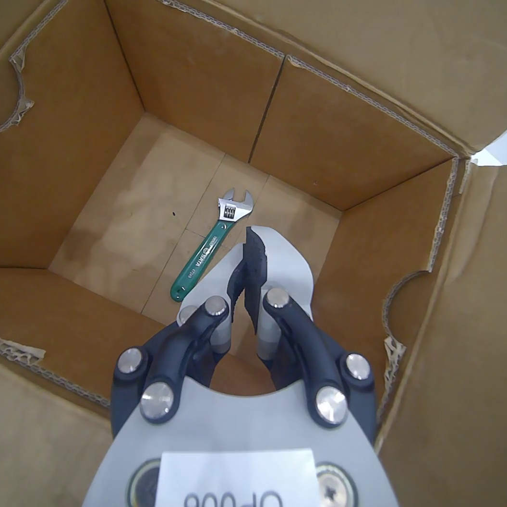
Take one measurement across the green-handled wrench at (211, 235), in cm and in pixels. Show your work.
True size: about 12.9 cm
Edge pixels: (170, 289), (237, 202)
Size in pixels = sqrt((237 - 170)^2 + (289 - 202)^2) = 110 px
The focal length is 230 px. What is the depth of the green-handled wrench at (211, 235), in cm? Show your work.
Depth = focal length * true size / size in pixels = 230 * 12.9 / 110 = 27.0 cm
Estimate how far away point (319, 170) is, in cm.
24.5
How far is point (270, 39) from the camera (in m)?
0.143
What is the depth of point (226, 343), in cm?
8.9
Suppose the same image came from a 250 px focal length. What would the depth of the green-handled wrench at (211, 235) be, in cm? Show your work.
Depth = focal length * true size / size in pixels = 250 * 12.9 / 110 = 29.3 cm
